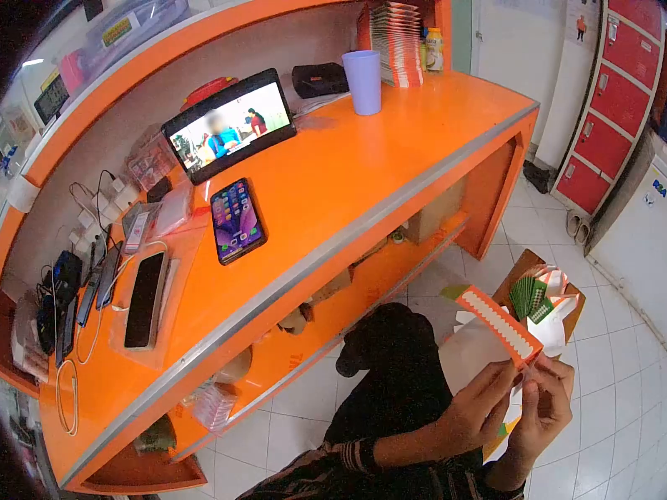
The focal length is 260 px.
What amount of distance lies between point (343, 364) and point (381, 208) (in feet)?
1.89

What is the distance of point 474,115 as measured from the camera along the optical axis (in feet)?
3.20

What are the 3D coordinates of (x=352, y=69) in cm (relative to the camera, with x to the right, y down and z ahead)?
(2.9, -37.3, 43.1)

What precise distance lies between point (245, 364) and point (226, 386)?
0.13 meters

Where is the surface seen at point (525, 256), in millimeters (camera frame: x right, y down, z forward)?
(619, 14, 658)

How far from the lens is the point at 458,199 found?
100.8 centimetres

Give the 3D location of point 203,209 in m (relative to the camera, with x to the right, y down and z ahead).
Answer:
(-0.236, -0.074, 0.419)

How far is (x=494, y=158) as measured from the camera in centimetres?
87.7

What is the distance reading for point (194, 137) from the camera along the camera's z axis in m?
0.42

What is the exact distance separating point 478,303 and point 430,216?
2.505ft

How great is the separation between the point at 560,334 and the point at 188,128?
1.02 metres

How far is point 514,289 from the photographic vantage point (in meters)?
0.57

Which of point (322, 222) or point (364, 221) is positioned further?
point (322, 222)

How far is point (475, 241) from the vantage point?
110.9cm

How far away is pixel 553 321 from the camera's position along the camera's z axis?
19.03 inches

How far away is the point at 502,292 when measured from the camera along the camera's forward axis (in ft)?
2.06

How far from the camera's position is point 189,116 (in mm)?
391

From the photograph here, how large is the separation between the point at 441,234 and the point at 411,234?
0.15m

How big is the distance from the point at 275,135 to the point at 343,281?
0.65 meters
